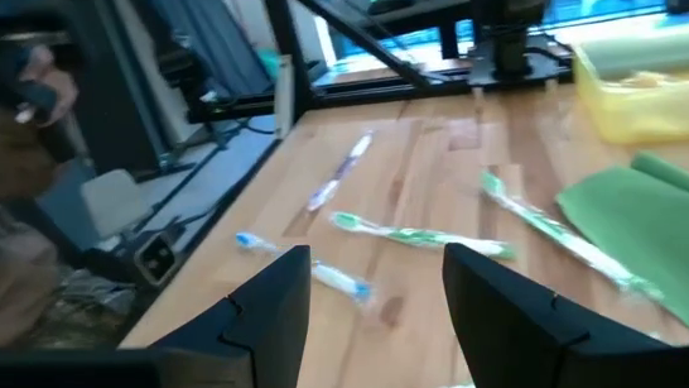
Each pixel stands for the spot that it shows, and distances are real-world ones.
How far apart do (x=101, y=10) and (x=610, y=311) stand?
2.726 metres

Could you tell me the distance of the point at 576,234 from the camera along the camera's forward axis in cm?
36.0

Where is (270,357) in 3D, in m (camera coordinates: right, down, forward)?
(-0.012, 0.027, 0.067)

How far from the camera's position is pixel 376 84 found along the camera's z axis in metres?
0.737

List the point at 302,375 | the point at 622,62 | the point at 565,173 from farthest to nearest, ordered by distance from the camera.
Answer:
1. the point at 622,62
2. the point at 565,173
3. the point at 302,375

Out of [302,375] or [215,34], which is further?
[215,34]

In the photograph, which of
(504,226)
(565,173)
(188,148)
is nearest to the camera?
(504,226)

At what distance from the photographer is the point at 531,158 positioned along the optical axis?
0.469 meters

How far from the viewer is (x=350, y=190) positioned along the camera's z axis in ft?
1.659

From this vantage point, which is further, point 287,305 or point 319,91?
point 319,91

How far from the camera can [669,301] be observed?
28.8 centimetres

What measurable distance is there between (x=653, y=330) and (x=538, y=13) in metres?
0.461

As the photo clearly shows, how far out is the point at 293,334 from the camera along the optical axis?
8.3 cm

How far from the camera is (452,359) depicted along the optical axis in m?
0.293

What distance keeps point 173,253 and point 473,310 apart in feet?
1.371

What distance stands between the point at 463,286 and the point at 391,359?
0.774 feet

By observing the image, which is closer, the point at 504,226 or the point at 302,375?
the point at 302,375

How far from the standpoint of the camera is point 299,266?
0.089m

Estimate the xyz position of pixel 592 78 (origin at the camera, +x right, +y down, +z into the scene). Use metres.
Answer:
(0.290, -0.135, 0.473)

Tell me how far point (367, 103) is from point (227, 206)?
12.42 inches

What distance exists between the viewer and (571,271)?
1.085ft

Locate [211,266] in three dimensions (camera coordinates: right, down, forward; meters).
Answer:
(-0.145, 0.078, 0.446)

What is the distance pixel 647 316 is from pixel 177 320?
387 millimetres
